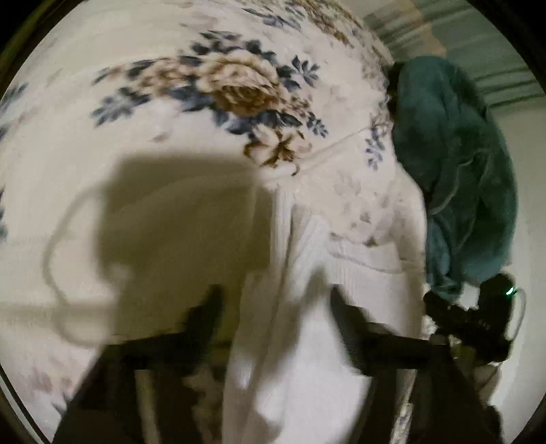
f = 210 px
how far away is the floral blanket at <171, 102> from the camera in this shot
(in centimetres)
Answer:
Looks like 12.3 cm.
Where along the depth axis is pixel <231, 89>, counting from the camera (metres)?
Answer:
Approximately 0.157 m.
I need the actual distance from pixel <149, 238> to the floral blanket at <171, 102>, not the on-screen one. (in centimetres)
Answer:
The distance is about 10.1 cm.
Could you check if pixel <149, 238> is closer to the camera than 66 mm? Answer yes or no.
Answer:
No.
